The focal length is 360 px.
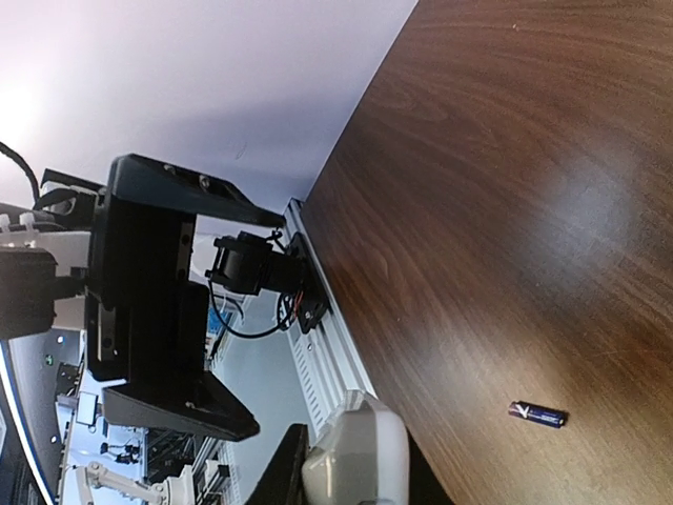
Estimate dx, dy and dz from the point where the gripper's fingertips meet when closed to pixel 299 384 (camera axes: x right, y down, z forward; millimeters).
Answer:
(-64, 143, 407)

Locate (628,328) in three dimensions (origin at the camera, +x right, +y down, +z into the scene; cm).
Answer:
(18.2, 5.0, 17.2)

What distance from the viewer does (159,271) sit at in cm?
16.8

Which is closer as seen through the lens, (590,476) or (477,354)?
(590,476)

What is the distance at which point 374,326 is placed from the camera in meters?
0.397

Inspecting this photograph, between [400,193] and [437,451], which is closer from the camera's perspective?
[437,451]

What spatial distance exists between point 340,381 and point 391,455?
0.380m

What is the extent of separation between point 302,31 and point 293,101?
13.1 cm

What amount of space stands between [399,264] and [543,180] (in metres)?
0.182

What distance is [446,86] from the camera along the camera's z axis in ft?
1.302

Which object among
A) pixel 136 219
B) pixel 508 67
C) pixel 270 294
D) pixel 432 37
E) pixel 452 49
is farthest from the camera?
pixel 270 294

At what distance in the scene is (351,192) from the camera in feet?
1.735

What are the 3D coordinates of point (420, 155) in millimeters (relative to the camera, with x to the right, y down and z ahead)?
(94, -114, 410)

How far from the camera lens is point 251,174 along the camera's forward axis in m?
0.670

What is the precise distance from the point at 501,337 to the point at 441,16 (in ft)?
1.508

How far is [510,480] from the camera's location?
205 millimetres

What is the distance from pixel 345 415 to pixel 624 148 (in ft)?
0.871

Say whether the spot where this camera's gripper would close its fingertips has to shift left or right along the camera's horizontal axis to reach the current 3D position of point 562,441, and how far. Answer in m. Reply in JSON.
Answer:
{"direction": "right", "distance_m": 0.147}

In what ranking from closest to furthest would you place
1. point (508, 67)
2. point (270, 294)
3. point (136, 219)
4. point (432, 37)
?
point (136, 219), point (508, 67), point (432, 37), point (270, 294)

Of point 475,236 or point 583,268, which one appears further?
point 475,236

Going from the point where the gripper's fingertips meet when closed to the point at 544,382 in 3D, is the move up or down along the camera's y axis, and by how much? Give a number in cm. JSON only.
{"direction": "down", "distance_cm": 3.9}

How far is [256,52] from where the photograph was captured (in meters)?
0.538

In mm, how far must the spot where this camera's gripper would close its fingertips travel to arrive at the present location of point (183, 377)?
120

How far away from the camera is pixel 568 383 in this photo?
0.647ft

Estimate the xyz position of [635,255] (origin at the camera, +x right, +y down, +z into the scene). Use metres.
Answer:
(0.192, 0.003, 0.178)

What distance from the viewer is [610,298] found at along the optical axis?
18.8cm

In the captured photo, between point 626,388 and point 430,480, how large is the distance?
0.622 feet
